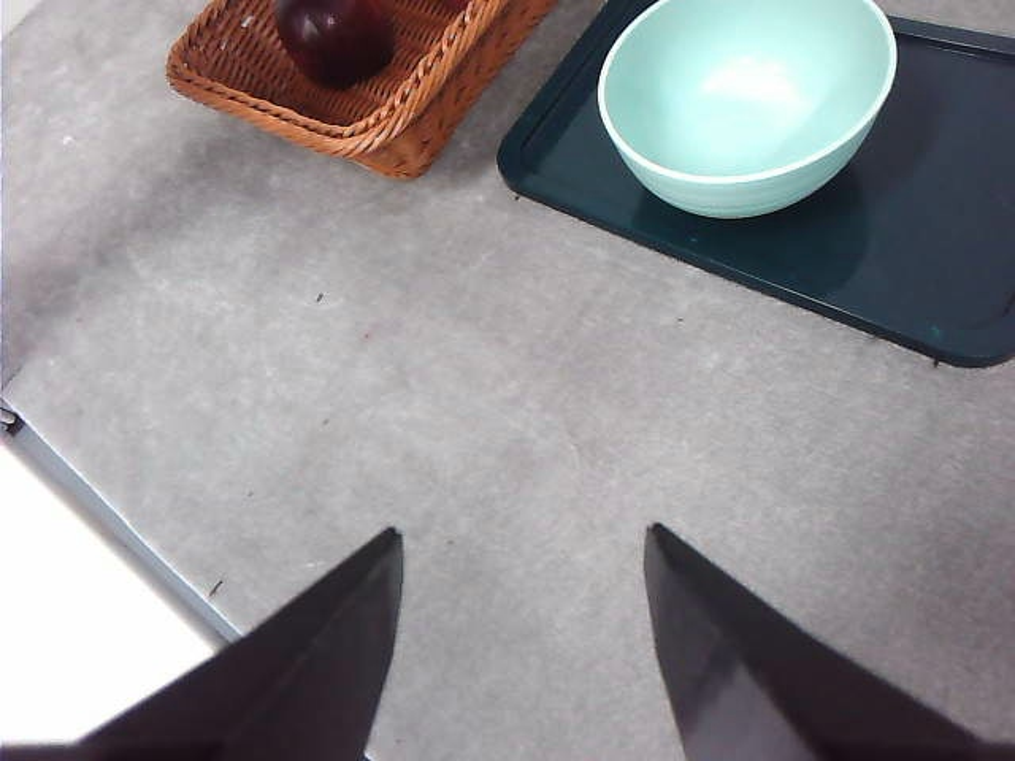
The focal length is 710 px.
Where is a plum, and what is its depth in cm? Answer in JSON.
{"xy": [337, 34], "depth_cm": 41.4}
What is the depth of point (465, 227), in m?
0.387
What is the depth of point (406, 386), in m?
0.353
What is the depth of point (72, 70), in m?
0.574
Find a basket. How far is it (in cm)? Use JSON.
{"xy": [381, 119], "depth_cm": 34.8}
